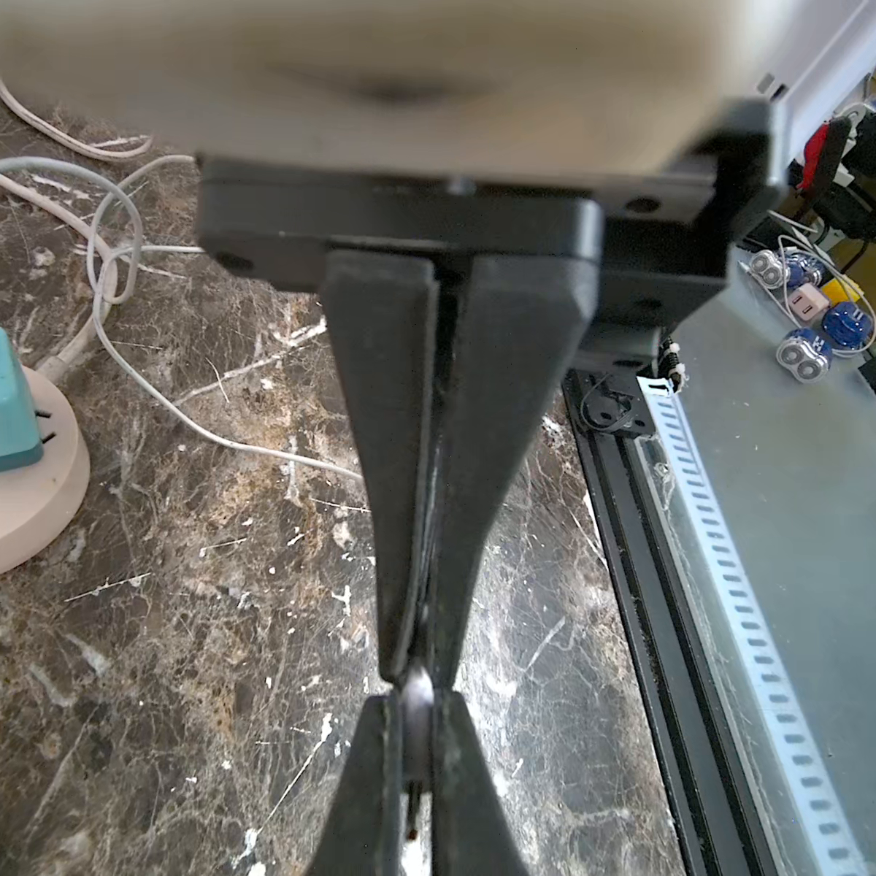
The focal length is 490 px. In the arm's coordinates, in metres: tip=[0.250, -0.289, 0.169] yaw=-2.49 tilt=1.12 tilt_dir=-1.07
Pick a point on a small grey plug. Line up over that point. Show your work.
Small grey plug: pixel (416, 709)
Spot straight below the gripper: (414, 713)
Offset right in the image ≈ -0.001 m
Offset up in the image ≈ 0.001 m
Image right, in the arm's axes = (cos(yaw), sin(yaw)) = (cos(-2.49), sin(-2.49)) = (-0.795, -0.606)
Image up, in the arm's axes = (-sin(yaw), cos(yaw)) = (0.606, -0.795)
Move = offset right × image right + offset up × image up = -0.001 × (-0.795, -0.606) + 0.001 × (0.606, -0.795) = (0.001, 0.000) m
Target = tip + move = (0.250, -0.289) + (0.001, 0.000) = (0.251, -0.289) m
Distance to move = √(0.001² + 0.000²) = 0.001 m
Already lined up (within 0.02 m)? 0.001 < 0.02, so yes
